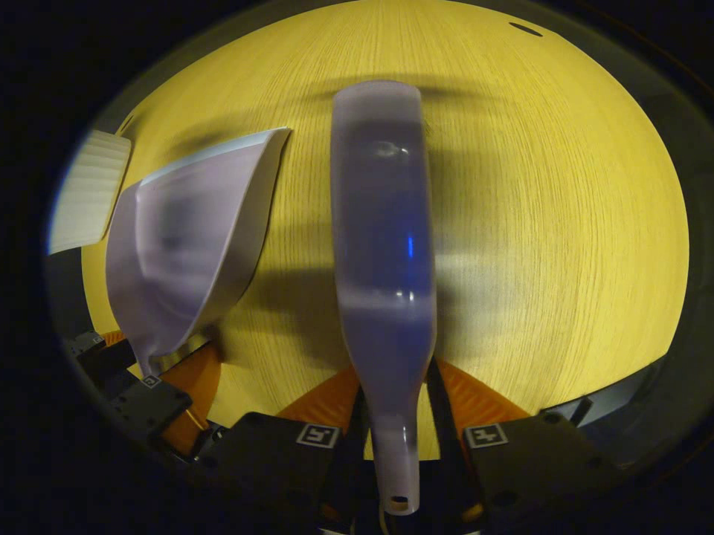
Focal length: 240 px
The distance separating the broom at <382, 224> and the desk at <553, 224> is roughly 11.2 centimeters.
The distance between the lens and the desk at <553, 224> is 10.6 centimeters.
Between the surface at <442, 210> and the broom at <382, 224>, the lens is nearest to the broom at <382, 224>.
